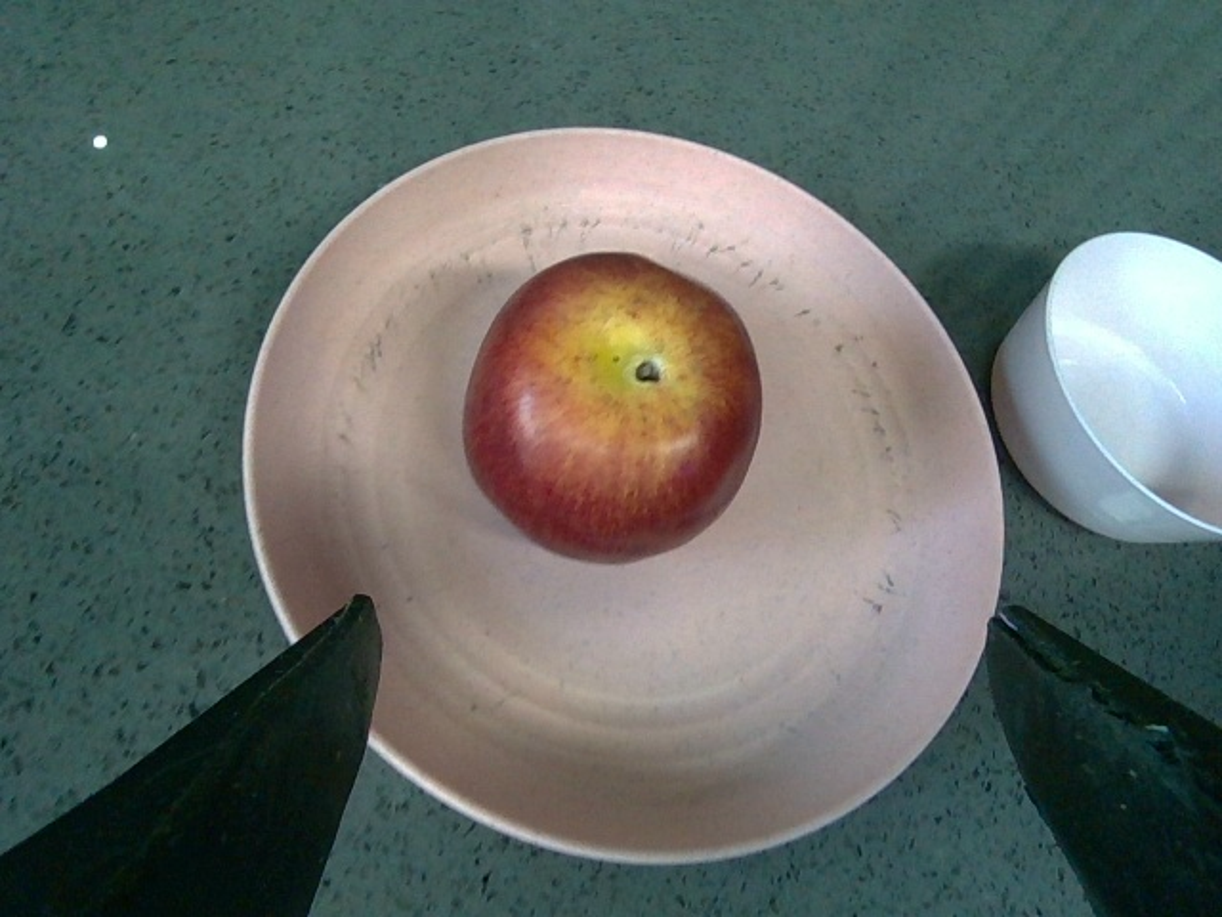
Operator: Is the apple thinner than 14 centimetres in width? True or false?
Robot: True
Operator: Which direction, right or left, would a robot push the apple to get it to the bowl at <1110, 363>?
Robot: Right
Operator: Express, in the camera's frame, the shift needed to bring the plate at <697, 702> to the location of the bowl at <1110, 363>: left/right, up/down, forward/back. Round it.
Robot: Right by 18 centimetres, up by 11 centimetres, forward by 9 centimetres
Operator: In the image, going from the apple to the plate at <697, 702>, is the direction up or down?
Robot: Down
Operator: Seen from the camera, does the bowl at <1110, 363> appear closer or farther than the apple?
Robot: Farther
